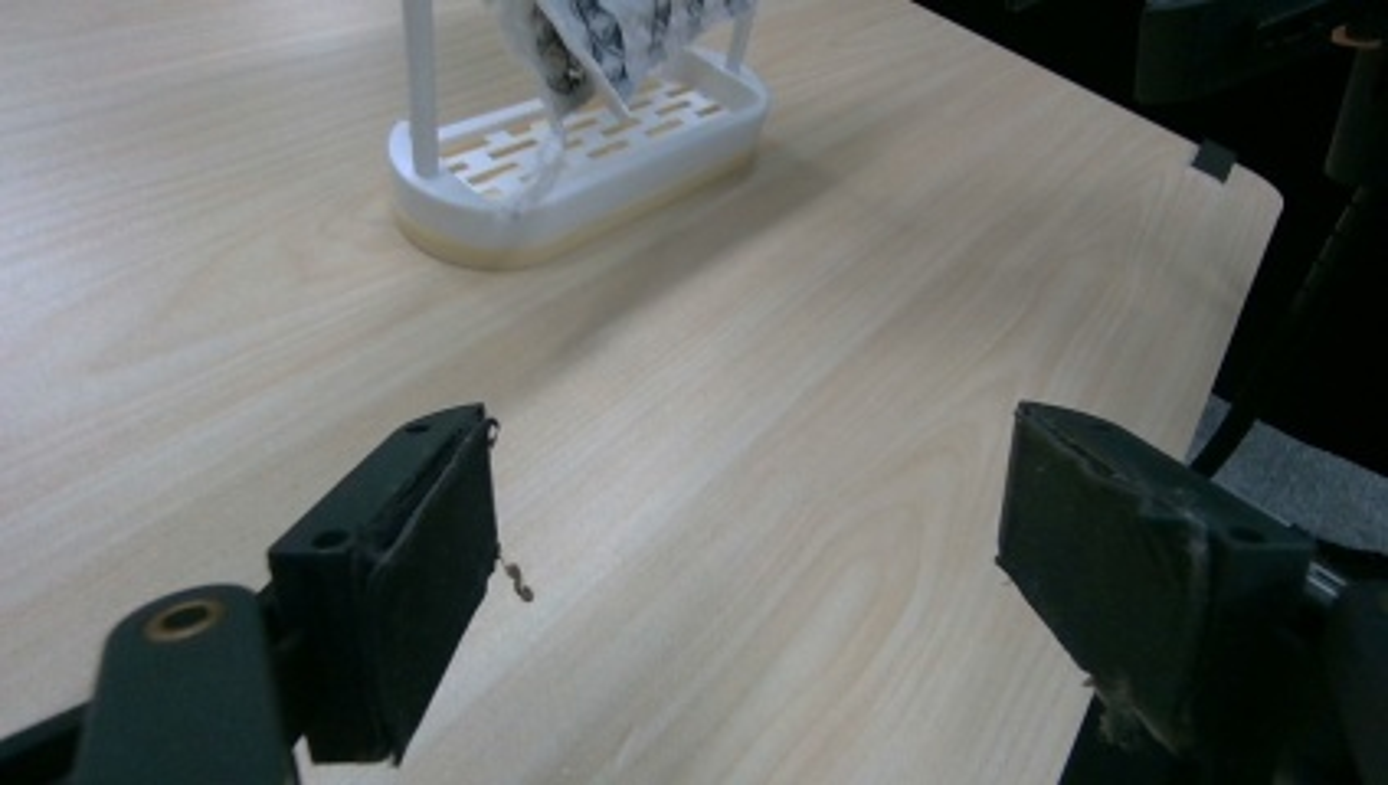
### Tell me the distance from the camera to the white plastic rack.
30.5cm

